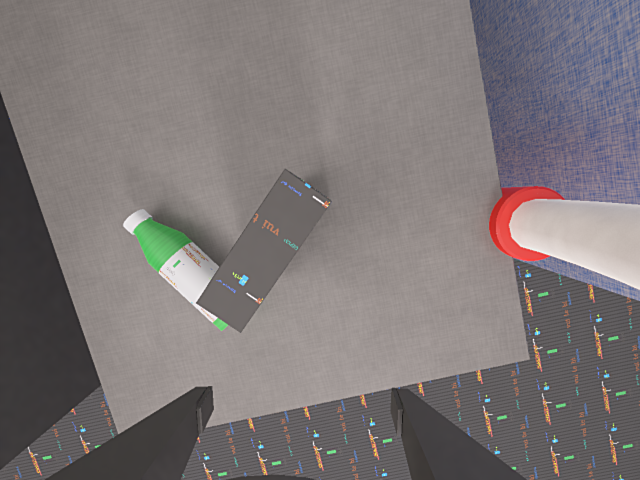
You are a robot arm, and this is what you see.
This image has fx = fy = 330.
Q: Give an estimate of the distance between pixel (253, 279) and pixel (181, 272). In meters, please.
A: 0.166 m
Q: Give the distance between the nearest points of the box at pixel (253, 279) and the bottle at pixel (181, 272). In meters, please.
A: 0.025 m
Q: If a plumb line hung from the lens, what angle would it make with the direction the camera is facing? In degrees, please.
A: 8 deg
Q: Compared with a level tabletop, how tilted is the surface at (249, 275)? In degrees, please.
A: 0 deg
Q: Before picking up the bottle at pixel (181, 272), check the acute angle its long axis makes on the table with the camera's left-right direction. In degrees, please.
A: 45 deg
